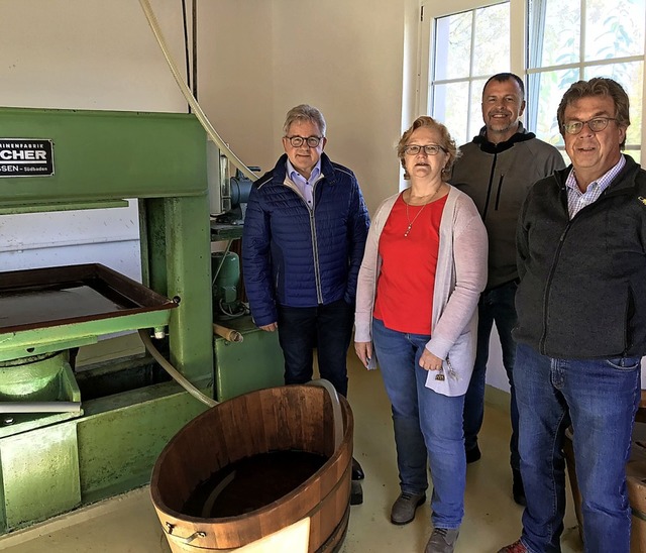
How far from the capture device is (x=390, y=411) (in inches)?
117

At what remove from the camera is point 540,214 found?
1562 millimetres

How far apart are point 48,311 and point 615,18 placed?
239 centimetres

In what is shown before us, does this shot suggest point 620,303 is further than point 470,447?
No

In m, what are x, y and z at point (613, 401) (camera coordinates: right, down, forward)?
(0.72, 0.31, 1.47)

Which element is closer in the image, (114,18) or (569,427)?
(569,427)

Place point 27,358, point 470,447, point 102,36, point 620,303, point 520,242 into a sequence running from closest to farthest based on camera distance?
point 620,303 → point 520,242 → point 27,358 → point 470,447 → point 102,36

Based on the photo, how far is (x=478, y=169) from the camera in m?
2.06

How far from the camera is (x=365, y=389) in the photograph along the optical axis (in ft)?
10.5

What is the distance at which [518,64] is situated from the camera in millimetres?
2639

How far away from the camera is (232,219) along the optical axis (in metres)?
2.55

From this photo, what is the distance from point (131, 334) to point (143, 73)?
1.67 m

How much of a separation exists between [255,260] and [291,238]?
0.16 meters

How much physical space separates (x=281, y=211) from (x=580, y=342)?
1.06 meters

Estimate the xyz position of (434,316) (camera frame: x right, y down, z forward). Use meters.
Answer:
(0.33, 0.12, 1.74)

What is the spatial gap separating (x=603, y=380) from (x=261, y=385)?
1.42 meters

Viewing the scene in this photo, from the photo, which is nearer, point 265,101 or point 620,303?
point 620,303

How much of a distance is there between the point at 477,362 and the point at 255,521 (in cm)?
112

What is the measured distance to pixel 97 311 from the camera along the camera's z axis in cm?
195

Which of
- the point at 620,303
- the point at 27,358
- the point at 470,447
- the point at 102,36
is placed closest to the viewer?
the point at 620,303

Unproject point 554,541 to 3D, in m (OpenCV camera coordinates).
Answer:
(0.70, 0.80, 1.78)

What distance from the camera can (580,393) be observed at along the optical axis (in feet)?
4.91

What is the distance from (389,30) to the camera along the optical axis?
3.13 m
